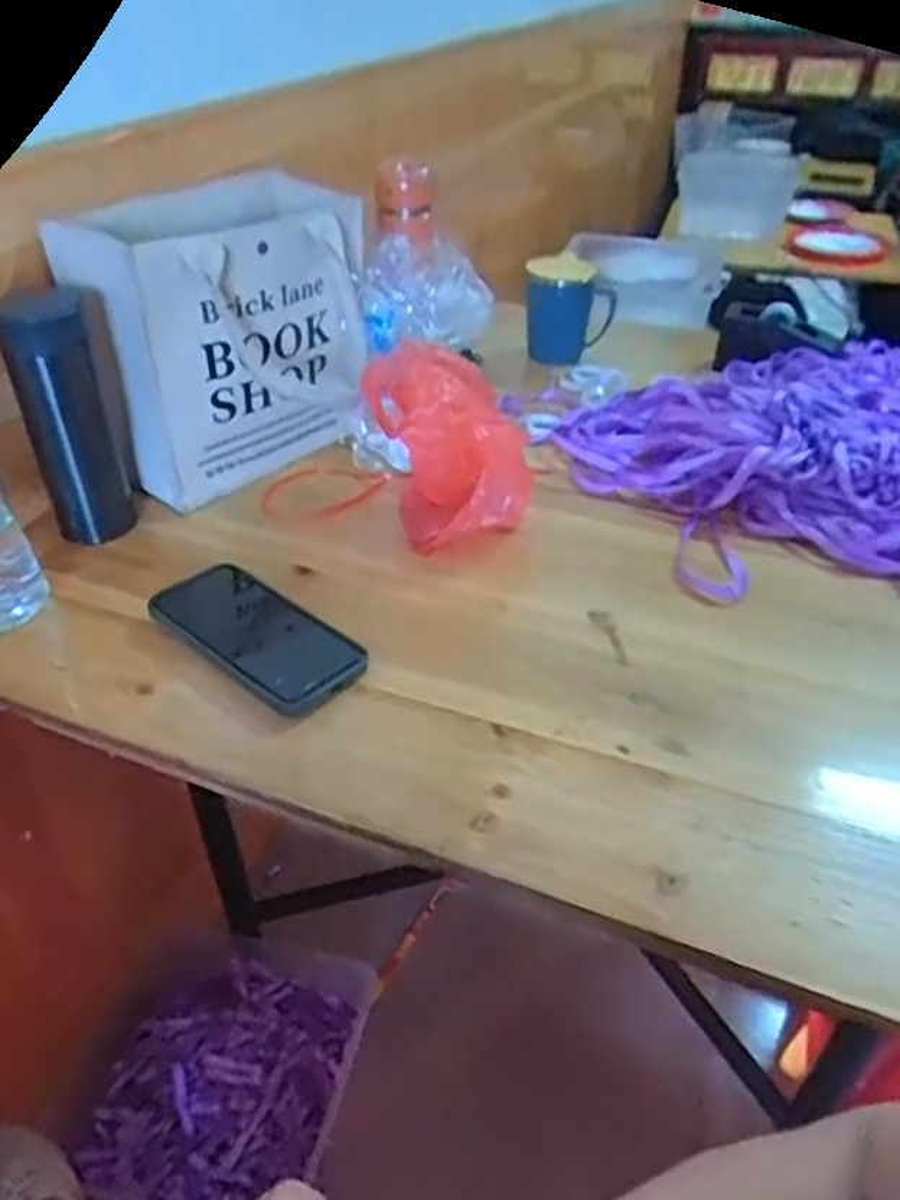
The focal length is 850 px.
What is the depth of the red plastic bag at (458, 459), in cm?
70.4
